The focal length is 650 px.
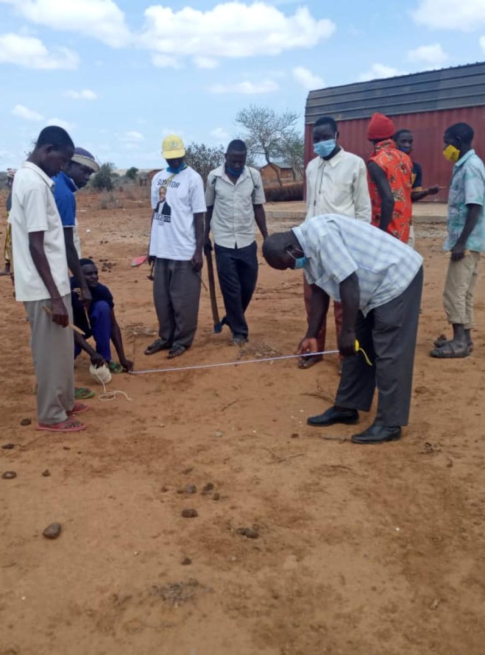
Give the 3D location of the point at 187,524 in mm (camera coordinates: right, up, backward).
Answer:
(-267, -951, -3125)

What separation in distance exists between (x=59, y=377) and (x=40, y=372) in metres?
0.12

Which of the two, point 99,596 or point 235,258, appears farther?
point 235,258

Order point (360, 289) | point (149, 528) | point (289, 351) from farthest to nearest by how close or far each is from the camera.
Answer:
point (289, 351) > point (360, 289) > point (149, 528)

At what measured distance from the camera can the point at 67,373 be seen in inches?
167

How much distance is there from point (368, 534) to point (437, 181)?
14.5 metres

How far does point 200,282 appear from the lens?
6062 mm

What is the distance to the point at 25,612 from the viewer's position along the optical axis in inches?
100.0

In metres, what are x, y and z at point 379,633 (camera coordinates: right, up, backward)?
(0.51, -1.15, -2.43)

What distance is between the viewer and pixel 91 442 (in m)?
4.09

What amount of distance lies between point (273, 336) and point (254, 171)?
1.66 metres

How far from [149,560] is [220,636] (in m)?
0.56

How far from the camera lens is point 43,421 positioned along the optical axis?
4242mm

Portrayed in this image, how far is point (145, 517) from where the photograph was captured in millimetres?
3182

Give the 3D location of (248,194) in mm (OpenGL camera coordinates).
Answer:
(58, 1230, -6004)

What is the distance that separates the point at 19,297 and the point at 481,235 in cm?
384

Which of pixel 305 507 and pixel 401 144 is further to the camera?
pixel 401 144

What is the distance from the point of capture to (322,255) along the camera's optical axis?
354 centimetres

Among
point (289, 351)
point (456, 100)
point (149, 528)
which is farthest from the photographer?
point (456, 100)

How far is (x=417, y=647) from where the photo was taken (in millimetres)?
2375

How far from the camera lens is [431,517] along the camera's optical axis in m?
3.22

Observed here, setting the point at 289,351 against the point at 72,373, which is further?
the point at 289,351

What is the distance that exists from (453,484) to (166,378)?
2644 millimetres
